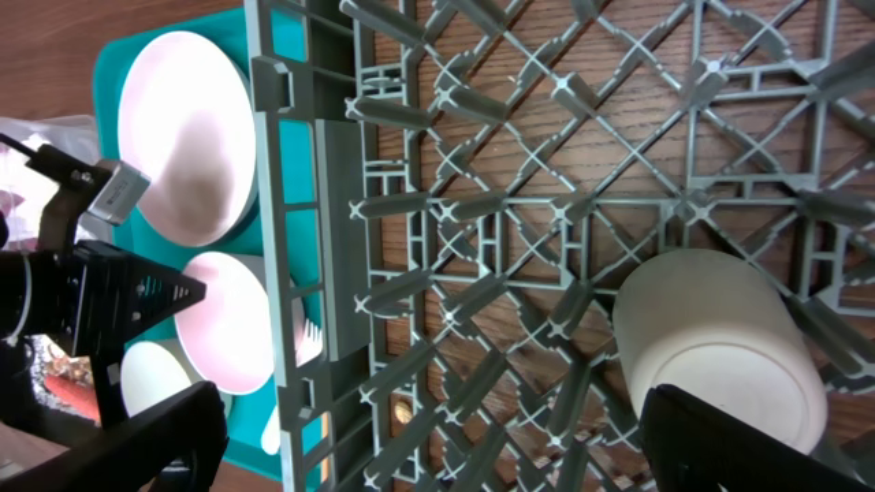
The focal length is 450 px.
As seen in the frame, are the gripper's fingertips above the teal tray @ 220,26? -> no
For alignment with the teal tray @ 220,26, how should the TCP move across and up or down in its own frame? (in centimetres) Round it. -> left: 18 / up: 8
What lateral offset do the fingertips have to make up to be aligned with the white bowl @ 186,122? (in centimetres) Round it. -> left: 23
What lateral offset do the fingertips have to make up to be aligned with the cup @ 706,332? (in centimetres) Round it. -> right: 9
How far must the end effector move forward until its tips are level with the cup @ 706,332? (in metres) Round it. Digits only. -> 0.05
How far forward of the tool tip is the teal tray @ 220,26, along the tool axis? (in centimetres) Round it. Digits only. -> 34
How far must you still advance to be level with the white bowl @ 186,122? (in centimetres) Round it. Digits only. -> 34
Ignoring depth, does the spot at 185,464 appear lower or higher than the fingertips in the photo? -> lower
